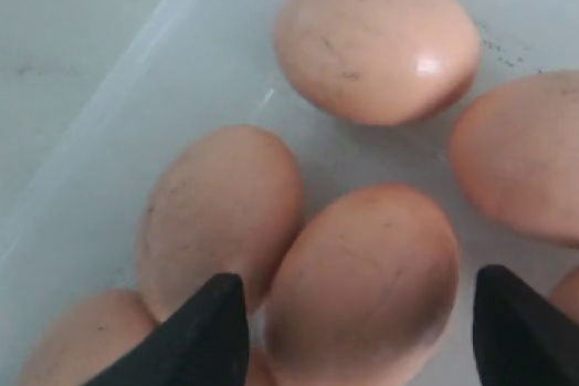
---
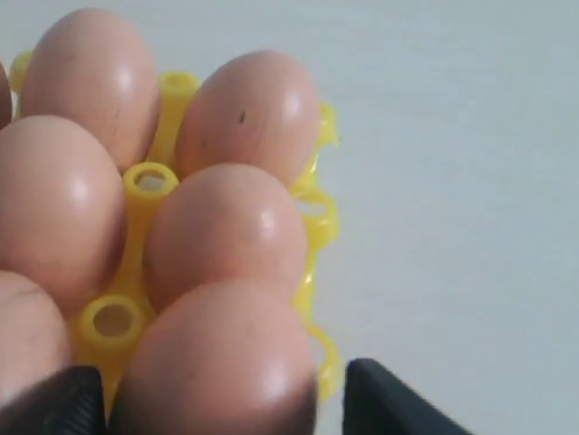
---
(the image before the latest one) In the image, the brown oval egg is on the right.
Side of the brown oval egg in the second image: left.
